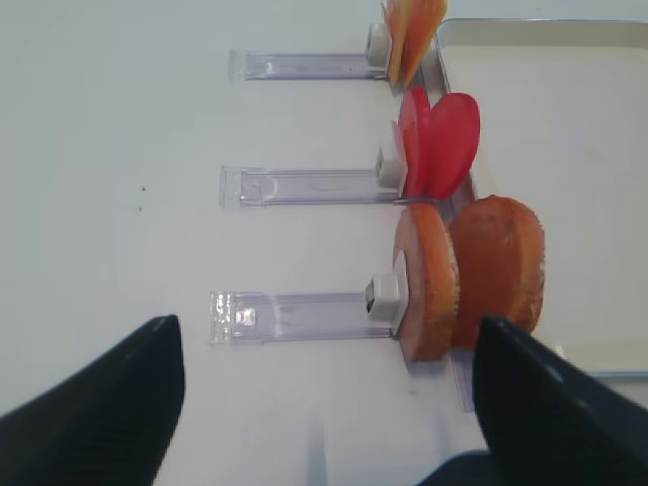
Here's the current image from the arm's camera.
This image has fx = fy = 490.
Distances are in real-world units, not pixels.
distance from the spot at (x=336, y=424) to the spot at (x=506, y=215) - 16.3 centimeters
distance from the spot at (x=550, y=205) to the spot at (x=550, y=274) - 6.5 centimeters
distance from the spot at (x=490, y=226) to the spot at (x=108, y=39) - 41.4 centimeters
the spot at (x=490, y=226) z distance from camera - 29.2 centimeters
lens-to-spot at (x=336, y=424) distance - 30.8 centimeters
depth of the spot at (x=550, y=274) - 37.1 centimeters
